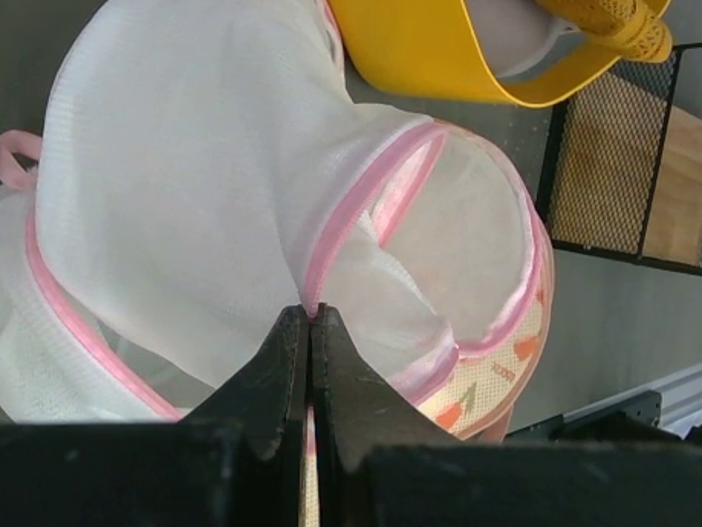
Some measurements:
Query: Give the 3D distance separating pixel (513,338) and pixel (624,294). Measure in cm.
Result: Just about 23.3 centimetres.
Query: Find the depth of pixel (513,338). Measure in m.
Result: Looks like 0.462 metres.
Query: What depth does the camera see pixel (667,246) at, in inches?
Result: Close to 25.2 inches.
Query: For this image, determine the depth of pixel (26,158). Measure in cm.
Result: Somewhere near 23.7 centimetres.
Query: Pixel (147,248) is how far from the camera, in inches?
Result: 6.9 inches or so.
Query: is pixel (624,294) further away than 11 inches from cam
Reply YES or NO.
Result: YES
